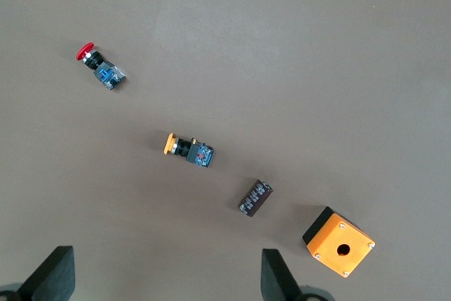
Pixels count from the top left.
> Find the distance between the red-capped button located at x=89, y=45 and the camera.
51.0 cm
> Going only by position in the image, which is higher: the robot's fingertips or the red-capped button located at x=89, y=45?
the red-capped button located at x=89, y=45
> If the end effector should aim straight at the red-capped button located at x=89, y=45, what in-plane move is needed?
15.0 cm left, 16.9 cm up
